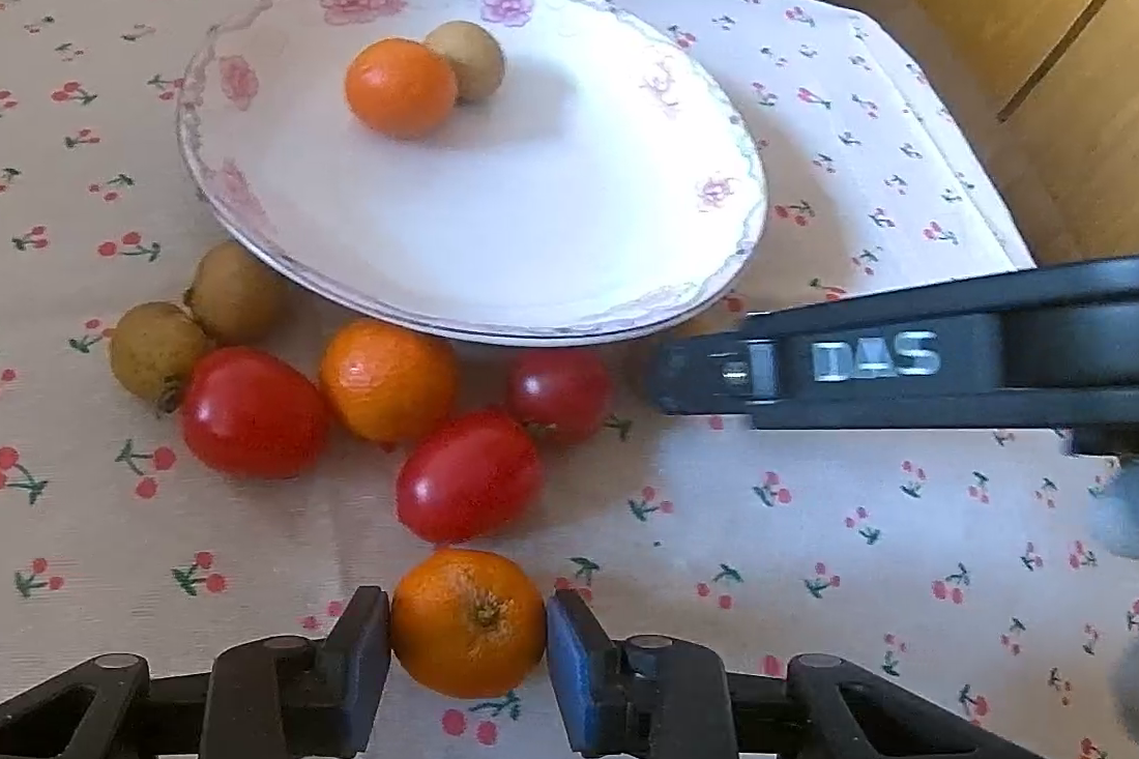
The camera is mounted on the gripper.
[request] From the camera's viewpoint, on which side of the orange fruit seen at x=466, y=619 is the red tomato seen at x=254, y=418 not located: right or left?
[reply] right
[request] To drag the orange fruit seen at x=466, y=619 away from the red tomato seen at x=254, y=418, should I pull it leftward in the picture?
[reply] no
